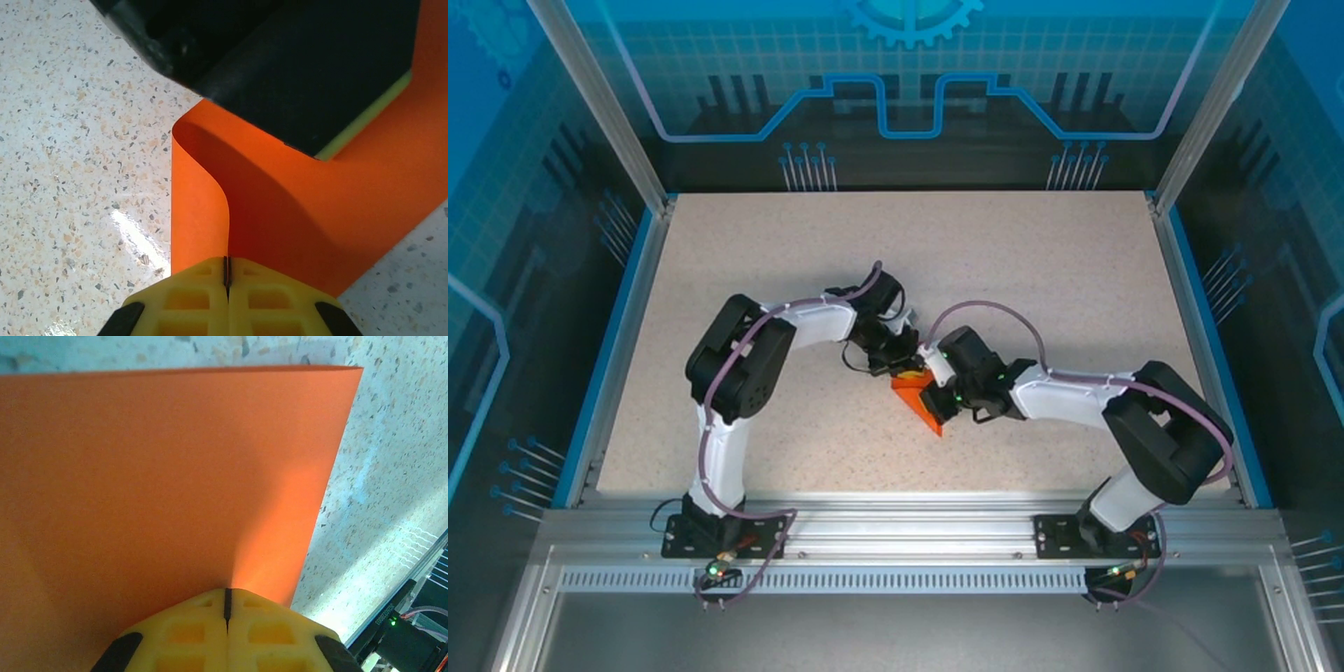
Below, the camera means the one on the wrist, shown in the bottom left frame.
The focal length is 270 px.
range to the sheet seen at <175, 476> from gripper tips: 55 millimetres
